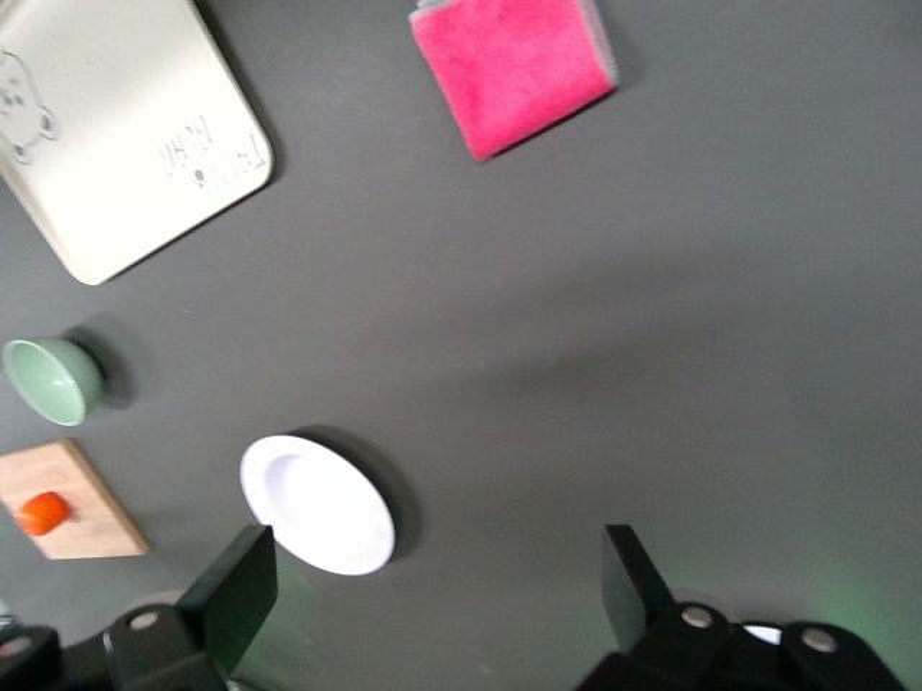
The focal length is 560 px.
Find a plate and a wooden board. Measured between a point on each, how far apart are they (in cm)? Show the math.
Plate: at (327, 514), depth: about 73.1 cm
Wooden board: at (97, 529), depth: about 100.3 cm
Gap in the image plane: about 50.1 cm
Depth gap = 100.3 - 73.1 = 27.2 cm
Total distance = sqrt(gap in the image plane^2 + depth gap^2) = sqrt(50.1^2 + 27.2^2) = 57.0 cm
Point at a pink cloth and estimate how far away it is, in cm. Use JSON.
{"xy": [516, 65], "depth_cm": 39.8}
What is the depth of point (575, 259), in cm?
46.7
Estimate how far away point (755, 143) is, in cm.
38.3
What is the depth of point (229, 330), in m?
0.659
